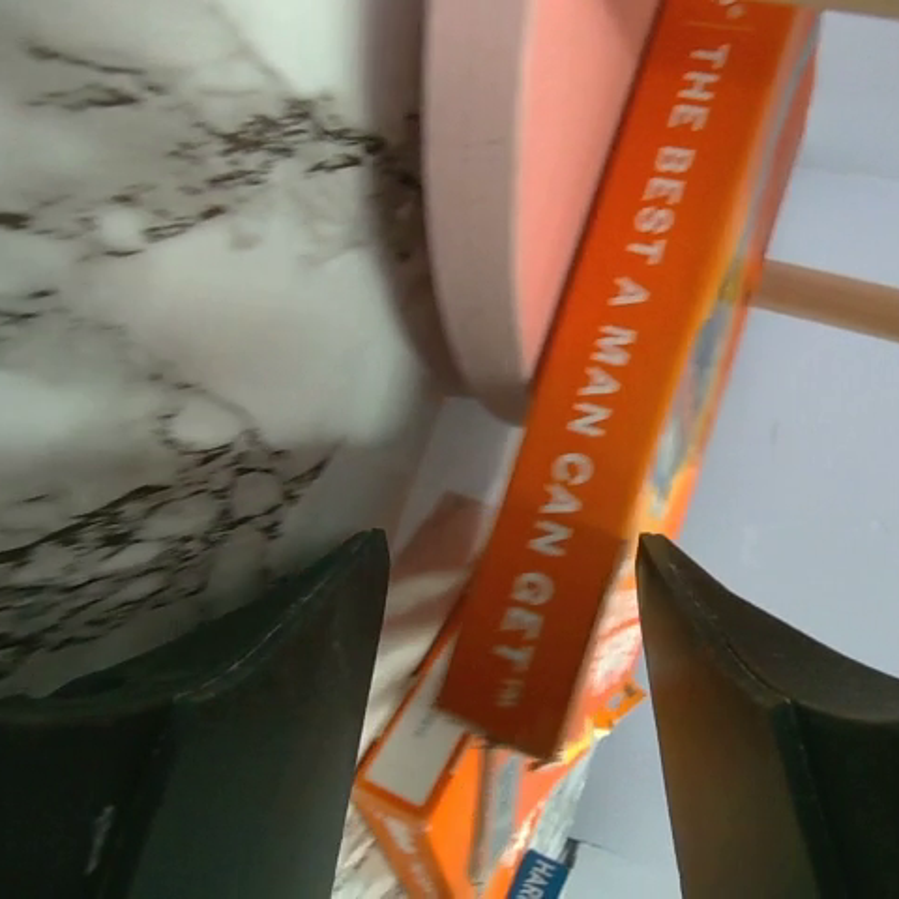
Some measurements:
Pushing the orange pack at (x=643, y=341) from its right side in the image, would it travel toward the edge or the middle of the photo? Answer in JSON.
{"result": "the middle"}
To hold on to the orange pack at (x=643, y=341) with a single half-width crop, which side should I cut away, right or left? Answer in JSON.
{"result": "left"}
